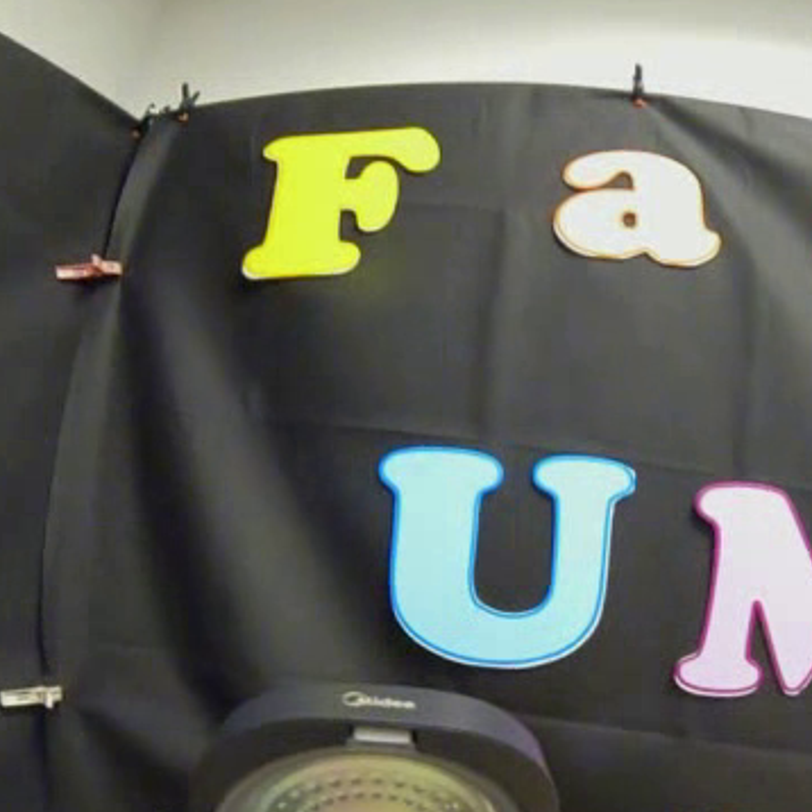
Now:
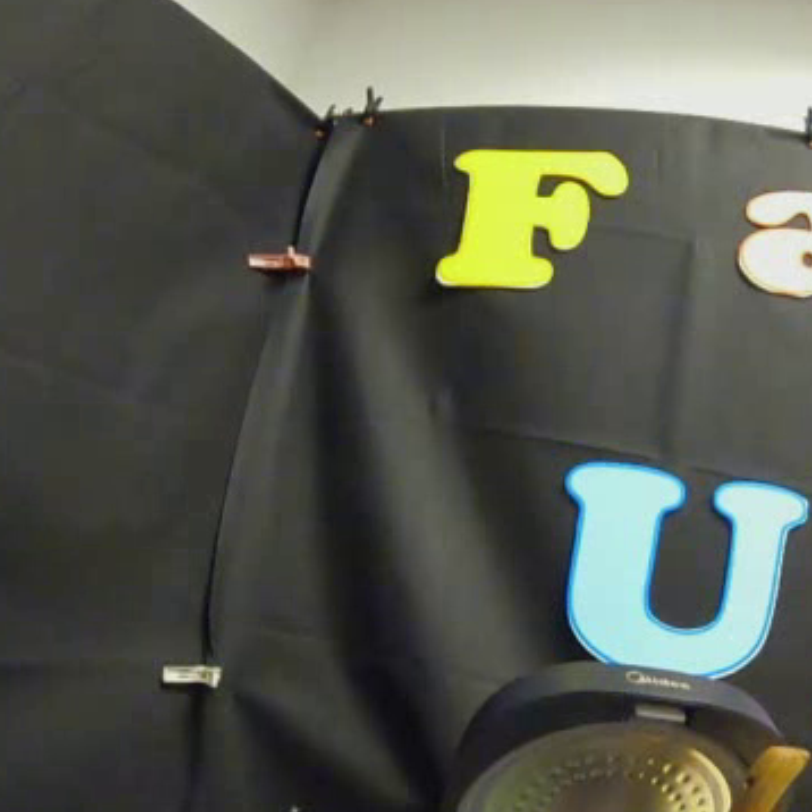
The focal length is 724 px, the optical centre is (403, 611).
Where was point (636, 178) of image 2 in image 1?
[447, 151]
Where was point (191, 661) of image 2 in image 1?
[29, 682]
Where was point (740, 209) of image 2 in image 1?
[557, 174]
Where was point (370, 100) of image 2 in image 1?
[186, 97]
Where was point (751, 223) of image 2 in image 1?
[569, 187]
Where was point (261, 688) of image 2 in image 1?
[104, 703]
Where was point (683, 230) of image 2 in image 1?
[497, 200]
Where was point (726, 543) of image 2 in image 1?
[550, 520]
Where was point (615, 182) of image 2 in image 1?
[425, 157]
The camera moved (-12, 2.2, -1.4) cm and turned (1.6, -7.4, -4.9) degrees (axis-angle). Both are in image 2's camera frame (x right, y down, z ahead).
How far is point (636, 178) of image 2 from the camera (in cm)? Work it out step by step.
Match in image 1: (447, 151)
Lens distortion: too large to triangulate
Depth ≈ 93.5 cm
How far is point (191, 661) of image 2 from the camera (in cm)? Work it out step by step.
Match in image 1: (29, 682)
Lens distortion: too large to triangulate
Depth ≈ 107.5 cm
